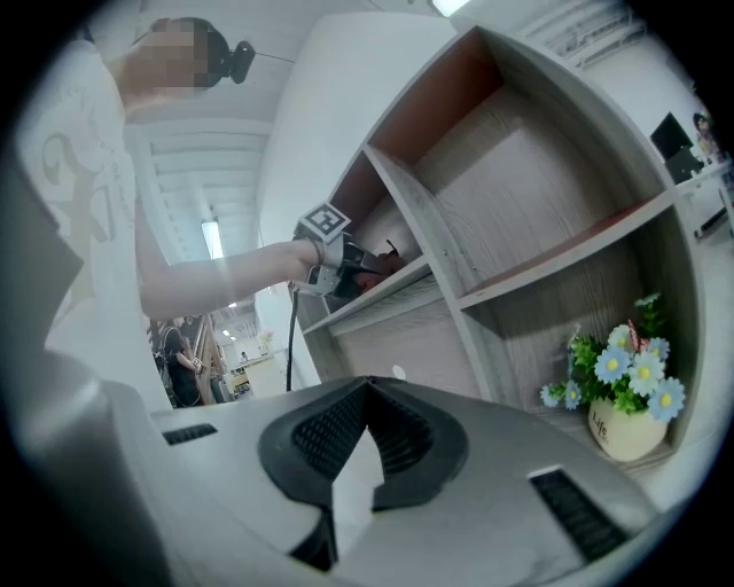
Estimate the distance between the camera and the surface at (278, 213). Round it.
The camera sees the surface at (278, 213) at a depth of 112 centimeters.
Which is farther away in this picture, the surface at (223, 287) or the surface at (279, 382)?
Ranking the surface at (223, 287) and the surface at (279, 382) by depth, the farther comes out as the surface at (279, 382).
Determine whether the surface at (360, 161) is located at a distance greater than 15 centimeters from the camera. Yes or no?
yes
